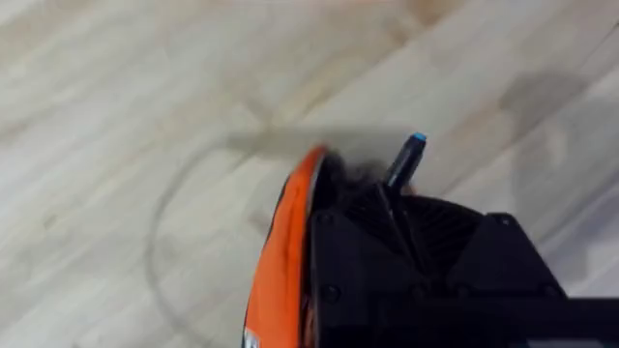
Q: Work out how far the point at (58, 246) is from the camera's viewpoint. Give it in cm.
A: Its depth is about 30.6 centimeters.
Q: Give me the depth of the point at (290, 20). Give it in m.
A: Looks like 0.335 meters.
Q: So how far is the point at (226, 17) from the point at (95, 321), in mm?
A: 296 millimeters or so.
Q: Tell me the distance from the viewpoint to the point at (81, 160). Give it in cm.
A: Approximately 31.2 centimeters.
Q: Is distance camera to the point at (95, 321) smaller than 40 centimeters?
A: Yep.
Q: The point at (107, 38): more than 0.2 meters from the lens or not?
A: Yep.
